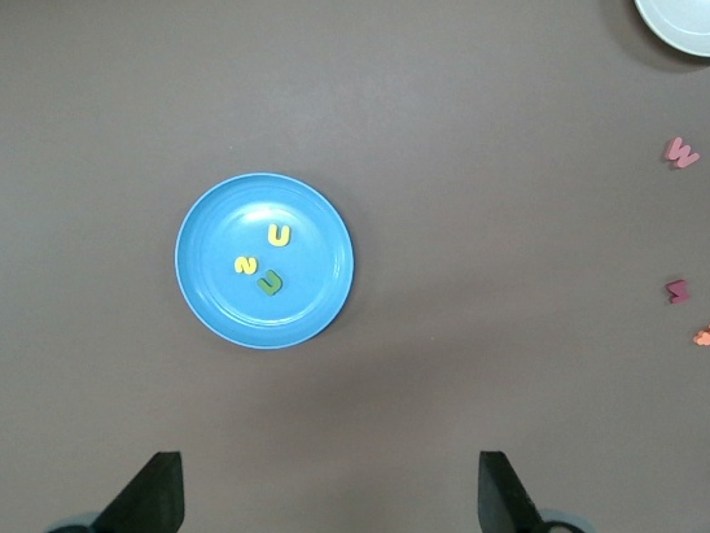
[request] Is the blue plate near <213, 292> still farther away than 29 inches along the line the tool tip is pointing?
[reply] nope
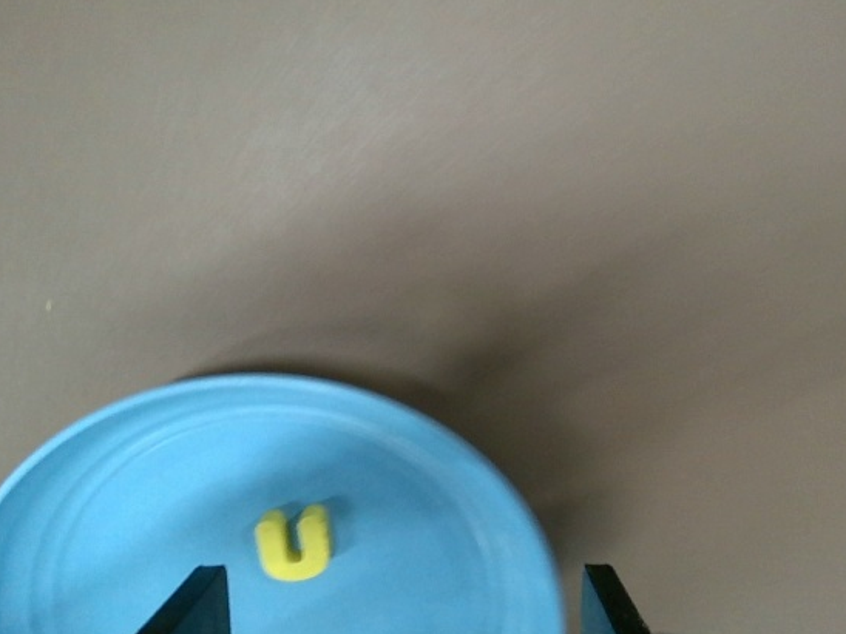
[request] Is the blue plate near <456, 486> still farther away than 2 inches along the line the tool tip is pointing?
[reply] nope
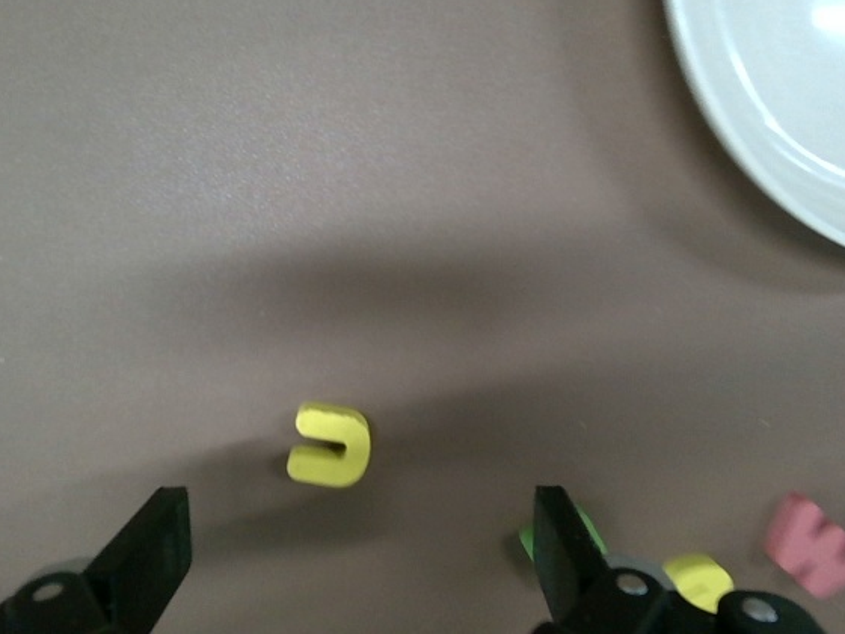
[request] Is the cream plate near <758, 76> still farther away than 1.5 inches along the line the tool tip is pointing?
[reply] nope
